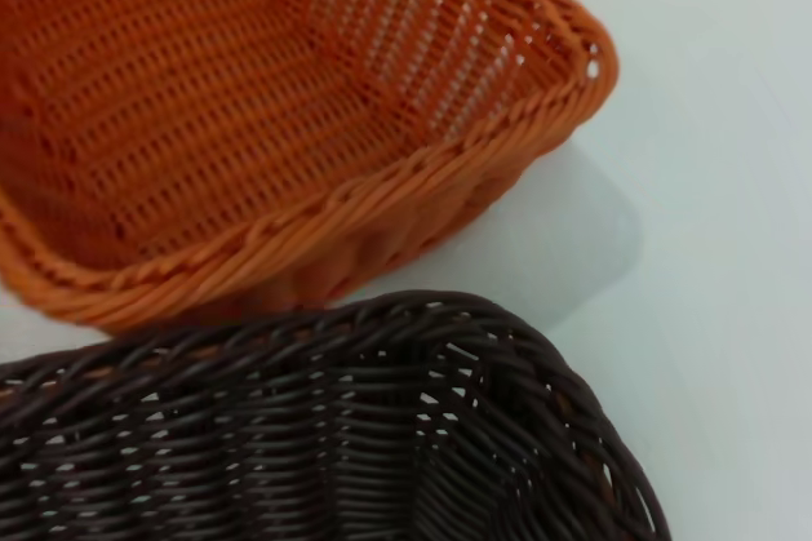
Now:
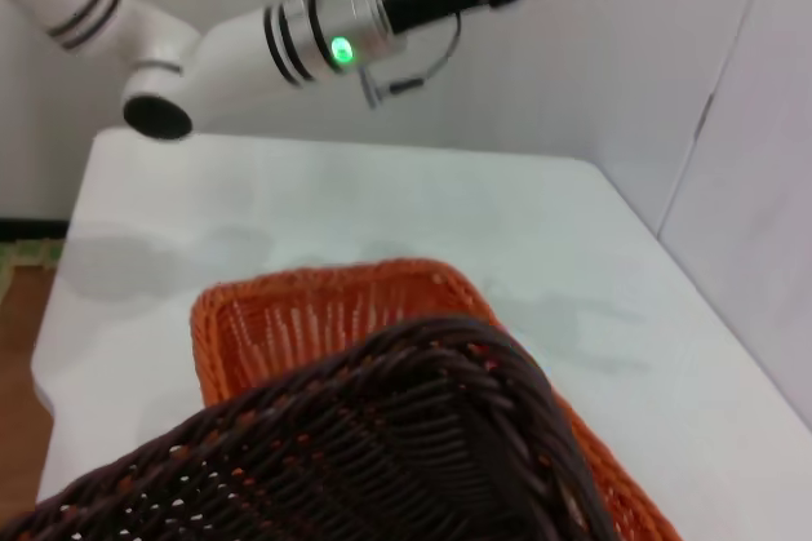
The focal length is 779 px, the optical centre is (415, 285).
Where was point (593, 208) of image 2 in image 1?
out of view
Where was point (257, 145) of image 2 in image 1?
out of view
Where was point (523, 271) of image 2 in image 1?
out of view
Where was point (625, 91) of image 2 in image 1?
out of view
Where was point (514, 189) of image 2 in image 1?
out of view
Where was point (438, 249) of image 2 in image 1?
out of view
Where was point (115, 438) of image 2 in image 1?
out of view
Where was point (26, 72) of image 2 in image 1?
out of view
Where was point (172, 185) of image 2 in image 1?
out of view
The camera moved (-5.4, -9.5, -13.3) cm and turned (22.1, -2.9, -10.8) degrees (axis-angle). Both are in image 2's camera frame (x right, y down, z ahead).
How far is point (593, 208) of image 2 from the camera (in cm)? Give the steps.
In image 1: out of view, so can't triangulate
Depth: about 87.9 cm
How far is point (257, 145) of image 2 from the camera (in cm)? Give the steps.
In image 1: out of view, so can't triangulate
Depth: about 87.4 cm
